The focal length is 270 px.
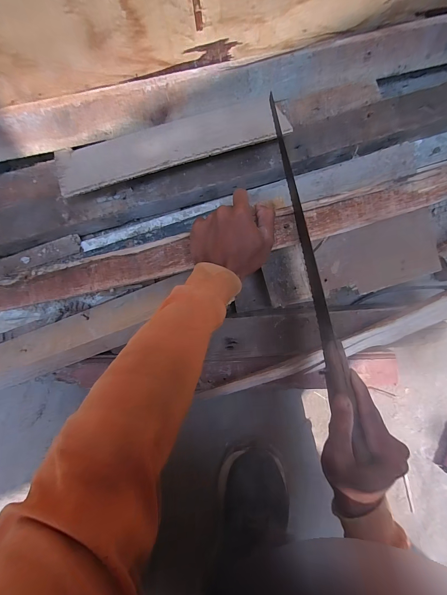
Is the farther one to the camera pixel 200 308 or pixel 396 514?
pixel 396 514

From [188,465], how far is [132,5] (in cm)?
63.1

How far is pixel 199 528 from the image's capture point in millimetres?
387

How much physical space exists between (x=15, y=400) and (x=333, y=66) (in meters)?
0.76

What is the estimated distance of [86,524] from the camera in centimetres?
14.6

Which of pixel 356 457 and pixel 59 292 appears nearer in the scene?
pixel 356 457

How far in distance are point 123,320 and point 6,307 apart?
7.04 inches

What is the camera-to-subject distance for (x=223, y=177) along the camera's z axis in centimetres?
41.4

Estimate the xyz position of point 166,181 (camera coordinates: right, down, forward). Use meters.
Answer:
(-0.088, -0.179, 0.414)

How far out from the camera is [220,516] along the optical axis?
40.4cm

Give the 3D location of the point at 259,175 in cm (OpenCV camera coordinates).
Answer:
(5.5, -18.9, 41.7)

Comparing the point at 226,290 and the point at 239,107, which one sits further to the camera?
the point at 239,107

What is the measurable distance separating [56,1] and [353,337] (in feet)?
1.86

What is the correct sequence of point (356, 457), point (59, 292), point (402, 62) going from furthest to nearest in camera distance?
point (402, 62) > point (59, 292) > point (356, 457)

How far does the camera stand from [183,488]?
401 millimetres

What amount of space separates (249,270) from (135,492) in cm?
25.0

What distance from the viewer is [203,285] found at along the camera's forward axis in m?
0.30

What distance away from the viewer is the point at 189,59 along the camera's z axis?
0.40 meters

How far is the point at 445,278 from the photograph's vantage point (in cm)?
43.8

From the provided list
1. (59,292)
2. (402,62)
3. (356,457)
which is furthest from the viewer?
(402,62)

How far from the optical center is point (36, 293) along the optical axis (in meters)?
0.40

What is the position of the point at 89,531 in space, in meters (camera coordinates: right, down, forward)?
(-0.072, 0.126, 0.145)

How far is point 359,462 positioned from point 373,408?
0.184ft
